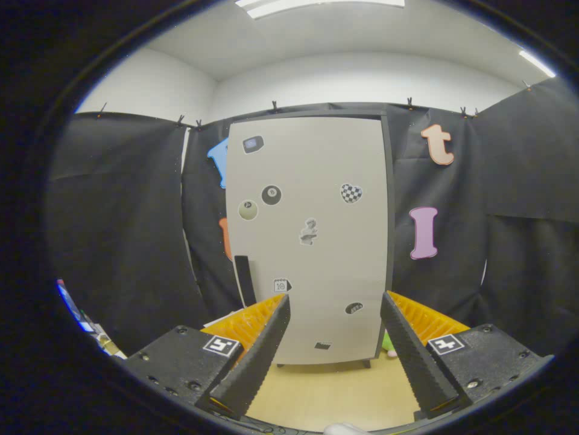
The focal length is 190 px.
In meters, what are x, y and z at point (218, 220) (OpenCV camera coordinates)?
(-0.432, 0.017, 1.110)

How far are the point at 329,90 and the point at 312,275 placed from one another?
124.2 centimetres

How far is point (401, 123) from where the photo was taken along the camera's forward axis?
2.599ft

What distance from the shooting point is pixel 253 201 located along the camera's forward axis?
387 millimetres

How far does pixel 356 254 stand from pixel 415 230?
0.64m

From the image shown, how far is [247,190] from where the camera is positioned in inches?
15.21

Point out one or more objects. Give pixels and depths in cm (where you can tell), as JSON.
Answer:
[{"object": "shoe cabinet", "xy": [309, 241], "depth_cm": 38.6}, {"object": "black cloth wall", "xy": [125, 229]}, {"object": "pale cabinet door", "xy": [324, 181], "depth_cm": 37.6}, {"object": "tan floor", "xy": [330, 393]}, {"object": "dark handle strip", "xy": [244, 279]}]

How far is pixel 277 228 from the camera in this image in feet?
1.27

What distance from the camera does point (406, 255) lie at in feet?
2.71

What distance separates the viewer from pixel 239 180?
38.6 centimetres

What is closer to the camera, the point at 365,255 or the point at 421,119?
the point at 365,255

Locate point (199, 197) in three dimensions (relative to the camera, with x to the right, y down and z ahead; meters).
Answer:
(-0.578, -0.141, 1.138)

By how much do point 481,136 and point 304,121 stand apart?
1.08m

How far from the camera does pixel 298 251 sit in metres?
0.39

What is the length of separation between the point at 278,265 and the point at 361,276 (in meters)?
0.18

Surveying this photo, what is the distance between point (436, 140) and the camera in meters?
0.72

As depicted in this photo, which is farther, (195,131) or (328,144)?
(195,131)

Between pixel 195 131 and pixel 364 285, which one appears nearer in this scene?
pixel 364 285
